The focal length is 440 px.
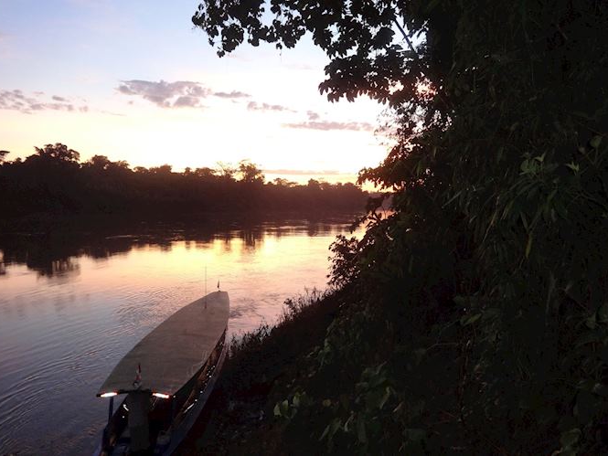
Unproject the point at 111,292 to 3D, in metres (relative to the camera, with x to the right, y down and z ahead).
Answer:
(-13.43, 4.52, 30.63)

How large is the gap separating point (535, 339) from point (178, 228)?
80438 mm

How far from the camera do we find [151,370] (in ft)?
37.7

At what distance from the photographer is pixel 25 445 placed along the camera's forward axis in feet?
41.4

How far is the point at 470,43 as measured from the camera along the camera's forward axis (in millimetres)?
2776

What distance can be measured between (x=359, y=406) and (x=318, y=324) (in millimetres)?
15161

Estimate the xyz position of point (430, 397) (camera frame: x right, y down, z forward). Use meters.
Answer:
(0.81, 1.08, 2.80)

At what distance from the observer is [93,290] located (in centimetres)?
3131

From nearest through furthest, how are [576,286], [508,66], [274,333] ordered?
[576,286] < [508,66] < [274,333]

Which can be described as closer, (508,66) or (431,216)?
(508,66)

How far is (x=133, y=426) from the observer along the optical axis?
34.0 feet

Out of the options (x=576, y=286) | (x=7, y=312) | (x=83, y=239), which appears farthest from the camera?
(x=83, y=239)

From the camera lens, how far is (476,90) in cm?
289

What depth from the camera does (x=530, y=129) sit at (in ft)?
7.73

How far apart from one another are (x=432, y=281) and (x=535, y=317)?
124 cm

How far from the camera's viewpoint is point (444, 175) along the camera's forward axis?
3404 millimetres

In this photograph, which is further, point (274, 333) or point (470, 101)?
point (274, 333)

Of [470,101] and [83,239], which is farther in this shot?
[83,239]

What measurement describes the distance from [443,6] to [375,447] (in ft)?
10.2

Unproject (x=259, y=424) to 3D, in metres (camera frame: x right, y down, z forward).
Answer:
(-1.20, 5.28, 11.77)

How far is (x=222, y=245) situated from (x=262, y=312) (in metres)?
31.0

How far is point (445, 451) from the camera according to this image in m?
2.65

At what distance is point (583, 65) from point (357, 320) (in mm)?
2344
